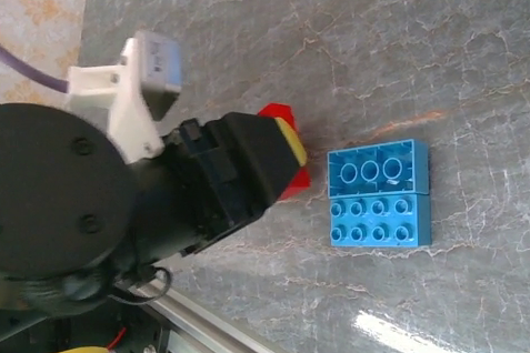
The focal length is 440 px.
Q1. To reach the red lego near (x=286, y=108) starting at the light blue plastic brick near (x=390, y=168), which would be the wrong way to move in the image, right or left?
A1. Right.

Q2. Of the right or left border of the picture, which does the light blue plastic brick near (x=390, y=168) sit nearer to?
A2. Right.

